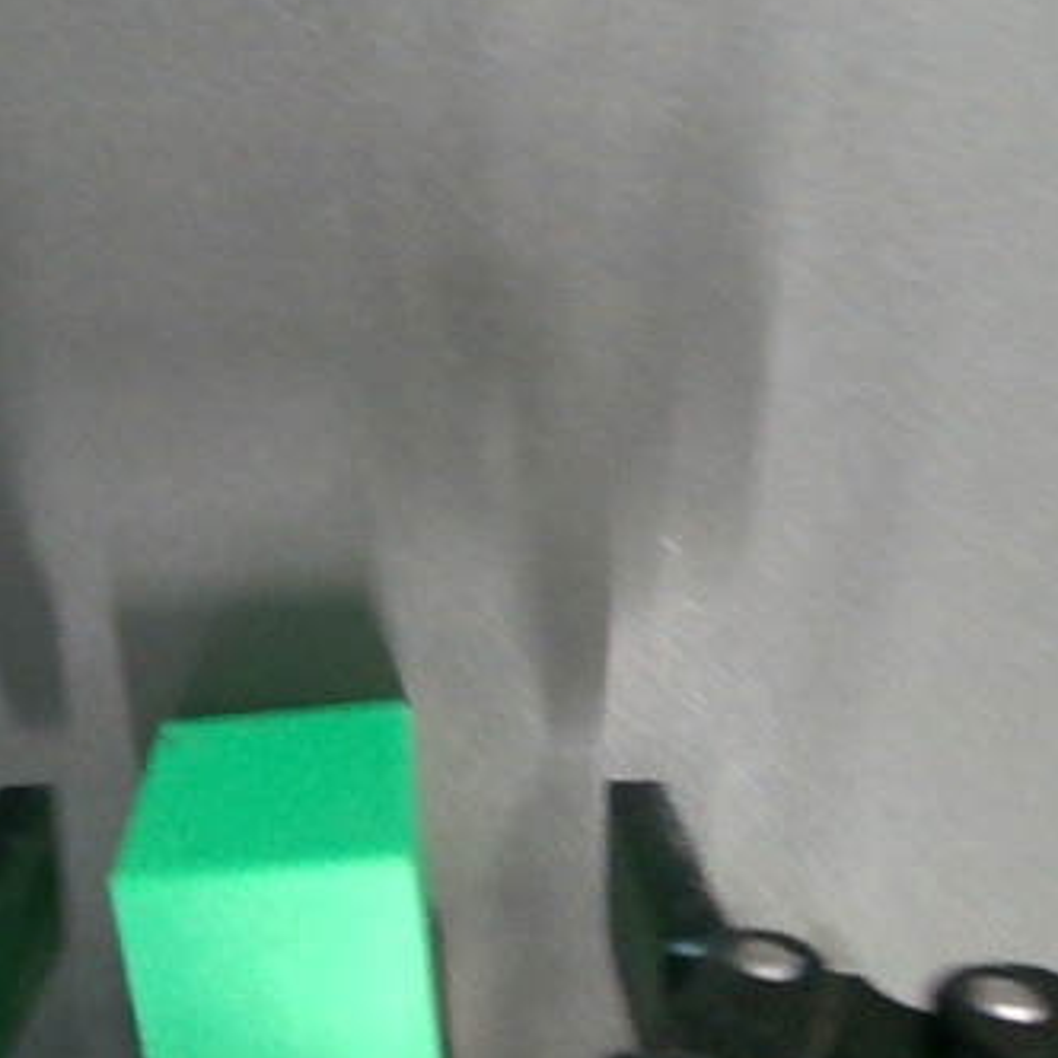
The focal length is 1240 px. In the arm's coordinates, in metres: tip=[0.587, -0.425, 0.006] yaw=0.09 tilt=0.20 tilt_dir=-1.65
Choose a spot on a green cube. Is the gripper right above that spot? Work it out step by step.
Green cube: pixel (282, 906)
Spot straight below the gripper: (333, 888)
Gap right in the image ≈ -0.002 m
Gap up in the image ≈ 0.021 m
Image right, in the arm's axes = (cos(yaw), sin(yaw)) = (cos(0.09), sin(0.09)) = (0.996, 0.090)
Image up, in the arm's axes = (-sin(yaw), cos(yaw)) = (-0.090, 0.996)
Move = gap right · image right + gap up · image up = -0.002 · (0.996, 0.090) + 0.021 · (-0.090, 0.996) = (-0.004, 0.021) m
Goal = tip + move = (0.587, -0.425) + (-0.004, 0.021) = (0.583, -0.404) m
Distance to move = √((-0.004)² + 0.021²) = 0.021 m
Lined up (within 0.02 m)? 0.021 ≥ 0.02, so no
